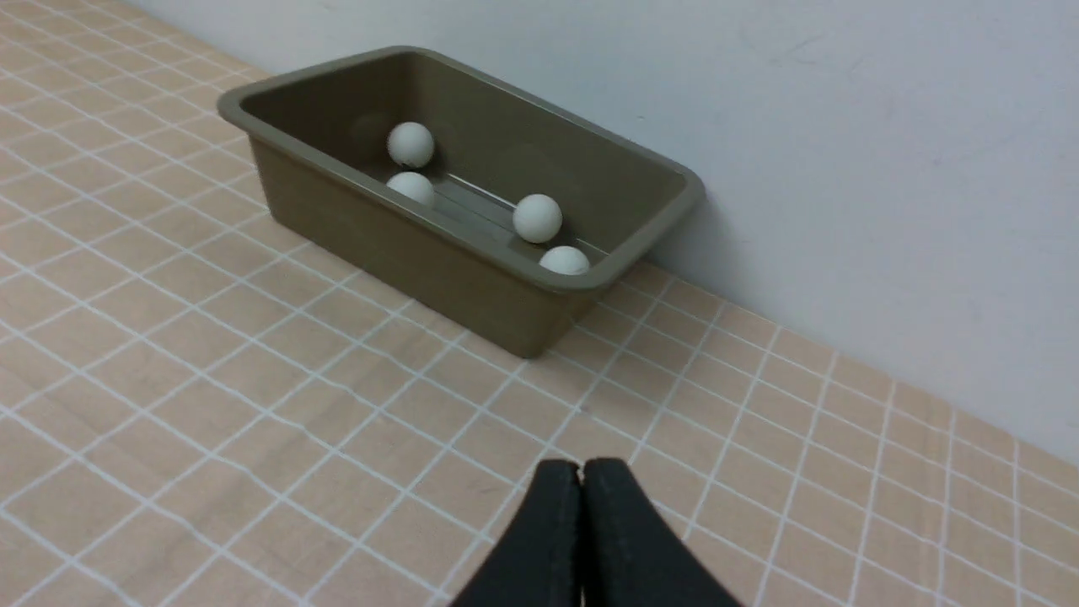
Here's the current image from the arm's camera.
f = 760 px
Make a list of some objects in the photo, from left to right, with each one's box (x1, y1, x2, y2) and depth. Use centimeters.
- brown plastic bin: [218, 47, 704, 357]; 60.5 cm
- white ball: [387, 122, 435, 169]; 66.1 cm
- white ball: [387, 172, 435, 206]; 62.2 cm
- white ball: [513, 194, 562, 244]; 61.8 cm
- white ball: [540, 246, 590, 275]; 56.0 cm

